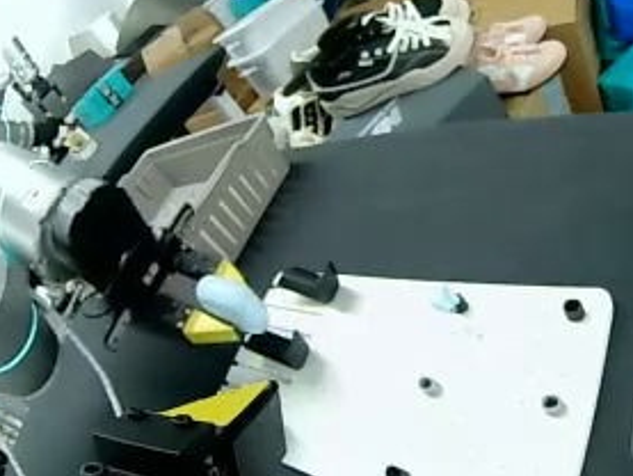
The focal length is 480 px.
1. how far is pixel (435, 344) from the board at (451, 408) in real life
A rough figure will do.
It's about 2 in.
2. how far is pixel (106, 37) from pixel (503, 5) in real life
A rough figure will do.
It's about 175 in.
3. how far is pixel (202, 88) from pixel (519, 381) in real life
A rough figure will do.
It's about 58 in.
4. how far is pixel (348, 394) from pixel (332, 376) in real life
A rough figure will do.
It's about 1 in.
